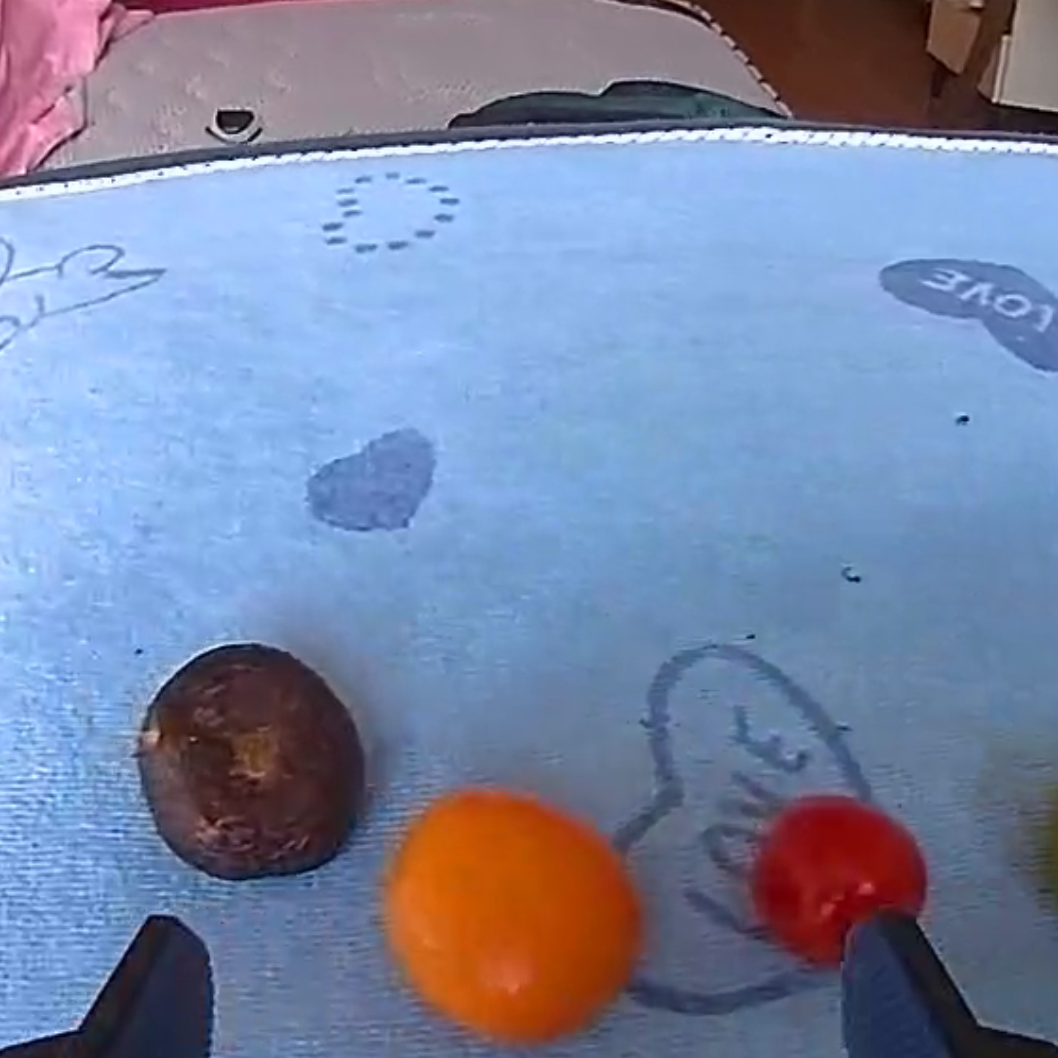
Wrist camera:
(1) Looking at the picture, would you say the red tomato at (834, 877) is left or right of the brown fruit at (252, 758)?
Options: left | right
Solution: right
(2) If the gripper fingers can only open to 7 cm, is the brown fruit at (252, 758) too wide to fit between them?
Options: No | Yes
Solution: No
